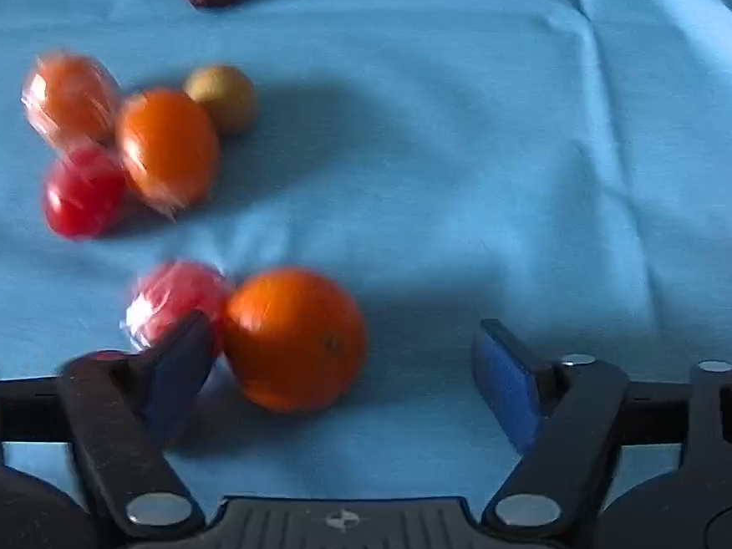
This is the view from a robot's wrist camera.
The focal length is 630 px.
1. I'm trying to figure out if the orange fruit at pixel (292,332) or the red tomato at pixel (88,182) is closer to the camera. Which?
It looks like the orange fruit is nearer.
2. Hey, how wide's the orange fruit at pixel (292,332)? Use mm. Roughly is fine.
It's about 36 mm across.
